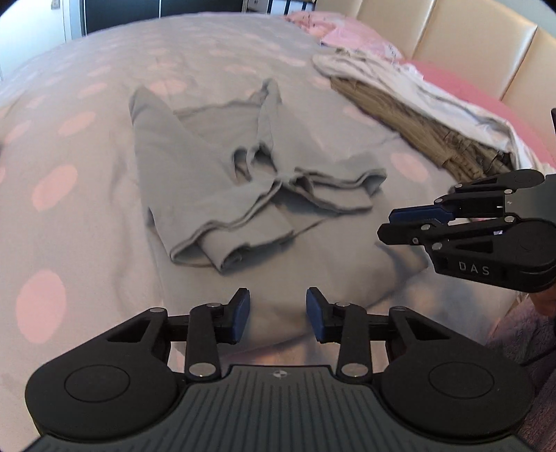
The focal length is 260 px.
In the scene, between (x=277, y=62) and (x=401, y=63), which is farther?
(x=401, y=63)

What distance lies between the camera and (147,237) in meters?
0.21

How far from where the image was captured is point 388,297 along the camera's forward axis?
216 millimetres

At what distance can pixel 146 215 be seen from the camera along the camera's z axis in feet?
0.71

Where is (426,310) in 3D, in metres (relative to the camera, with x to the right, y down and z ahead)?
(0.144, 0.077, 0.217)

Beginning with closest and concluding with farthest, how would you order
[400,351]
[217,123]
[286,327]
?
[400,351]
[286,327]
[217,123]

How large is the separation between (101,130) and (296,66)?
47.1cm

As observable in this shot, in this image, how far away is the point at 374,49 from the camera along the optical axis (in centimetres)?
82.5

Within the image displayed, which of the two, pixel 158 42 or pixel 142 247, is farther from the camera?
pixel 158 42

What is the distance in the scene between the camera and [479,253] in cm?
11.3

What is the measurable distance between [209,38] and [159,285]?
0.82m

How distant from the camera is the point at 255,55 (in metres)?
0.56

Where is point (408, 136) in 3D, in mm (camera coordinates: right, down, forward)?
(228, -169, 398)

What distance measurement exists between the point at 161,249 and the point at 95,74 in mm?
571

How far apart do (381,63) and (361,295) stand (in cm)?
55.8

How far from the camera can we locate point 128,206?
225mm

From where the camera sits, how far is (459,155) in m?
0.40
